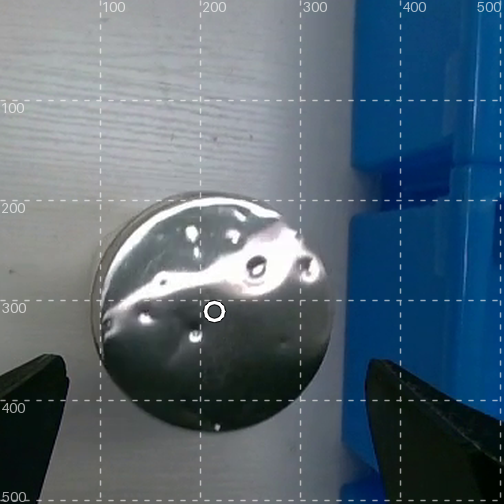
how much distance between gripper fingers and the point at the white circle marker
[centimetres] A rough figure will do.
3 cm
